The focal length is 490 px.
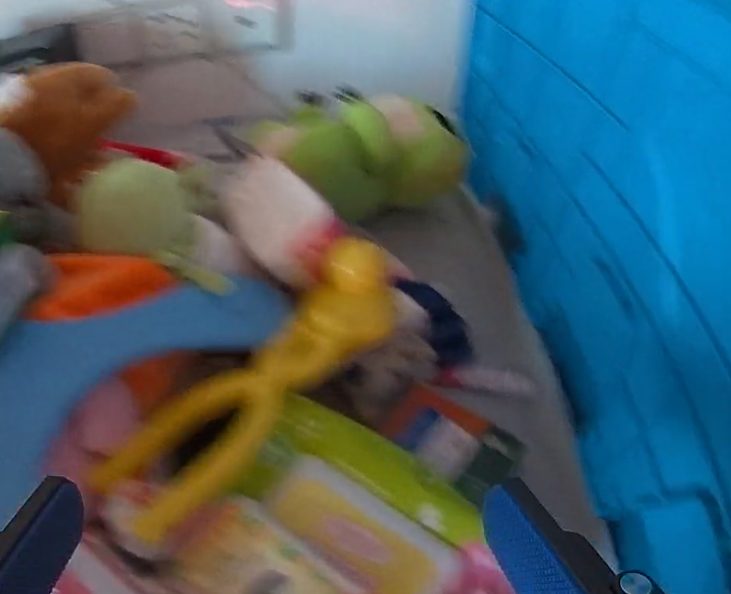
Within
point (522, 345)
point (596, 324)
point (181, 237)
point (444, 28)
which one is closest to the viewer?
point (596, 324)

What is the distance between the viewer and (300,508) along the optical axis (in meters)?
0.202

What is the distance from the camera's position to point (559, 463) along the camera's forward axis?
0.291 metres

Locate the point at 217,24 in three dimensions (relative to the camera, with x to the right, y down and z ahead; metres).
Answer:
(-0.157, -0.321, 0.483)

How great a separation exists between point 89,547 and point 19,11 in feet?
1.908

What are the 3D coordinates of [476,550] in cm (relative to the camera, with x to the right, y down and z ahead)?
(5.5, 11.3, 19.8)

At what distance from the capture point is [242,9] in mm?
477

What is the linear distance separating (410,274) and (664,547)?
272mm

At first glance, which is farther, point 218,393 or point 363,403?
point 363,403

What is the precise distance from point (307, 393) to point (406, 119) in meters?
0.247

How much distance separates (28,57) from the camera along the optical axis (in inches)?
13.40

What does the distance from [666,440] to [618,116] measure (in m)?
0.133

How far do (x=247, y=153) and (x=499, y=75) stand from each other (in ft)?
0.695

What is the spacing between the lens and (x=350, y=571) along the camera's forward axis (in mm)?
185

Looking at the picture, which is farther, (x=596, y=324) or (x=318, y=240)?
(x=318, y=240)

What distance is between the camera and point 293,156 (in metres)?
0.345

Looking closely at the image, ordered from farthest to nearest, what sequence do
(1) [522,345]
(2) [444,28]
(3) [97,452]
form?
(2) [444,28] > (1) [522,345] > (3) [97,452]

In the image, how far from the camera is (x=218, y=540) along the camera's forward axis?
0.595ft

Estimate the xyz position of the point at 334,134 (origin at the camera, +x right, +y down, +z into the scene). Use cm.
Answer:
(-2.1, -12.3, 35.2)

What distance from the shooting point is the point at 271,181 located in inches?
11.44

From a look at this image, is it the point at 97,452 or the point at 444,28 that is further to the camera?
the point at 444,28

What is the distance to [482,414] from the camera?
1.034 feet

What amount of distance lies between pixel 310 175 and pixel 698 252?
26.8 centimetres
